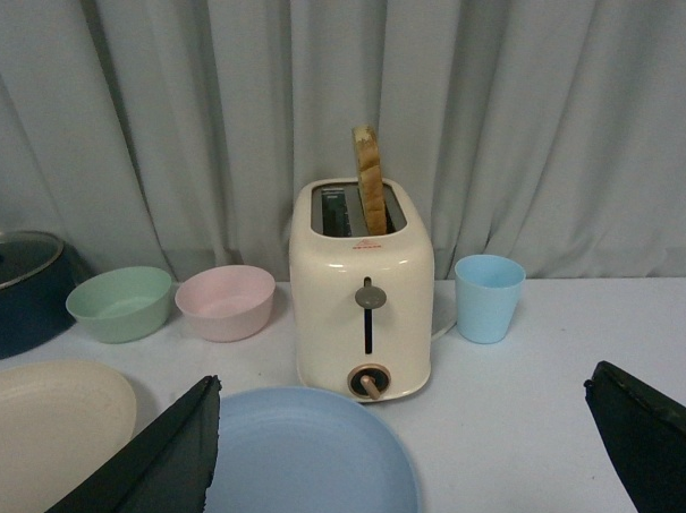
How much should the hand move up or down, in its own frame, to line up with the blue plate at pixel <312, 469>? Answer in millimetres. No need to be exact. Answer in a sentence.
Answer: The TCP, moving up or down in gripper coordinates to center on the blue plate at pixel <312, 469>, needs to go 256 millimetres down.
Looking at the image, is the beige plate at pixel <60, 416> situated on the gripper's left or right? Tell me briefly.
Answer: Left, judging by the image.
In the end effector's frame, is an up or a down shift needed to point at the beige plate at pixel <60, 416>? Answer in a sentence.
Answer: In the tool frame, the vertical direction toward the beige plate at pixel <60, 416> is down.
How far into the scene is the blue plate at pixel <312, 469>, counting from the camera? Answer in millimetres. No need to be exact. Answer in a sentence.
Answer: I'd say 374 millimetres.
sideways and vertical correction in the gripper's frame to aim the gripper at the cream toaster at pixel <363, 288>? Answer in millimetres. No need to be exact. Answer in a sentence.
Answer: Move the gripper 2 millimetres right and 119 millimetres down.
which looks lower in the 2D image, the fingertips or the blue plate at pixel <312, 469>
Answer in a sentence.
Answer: The blue plate at pixel <312, 469> is lower in the 2D image.
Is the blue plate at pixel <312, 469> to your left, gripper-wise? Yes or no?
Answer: yes
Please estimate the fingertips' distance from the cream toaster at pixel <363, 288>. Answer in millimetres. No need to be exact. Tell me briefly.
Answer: Looks like 261 millimetres.
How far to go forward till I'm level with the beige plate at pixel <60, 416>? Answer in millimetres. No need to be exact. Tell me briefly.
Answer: The beige plate at pixel <60, 416>: 226 millimetres.
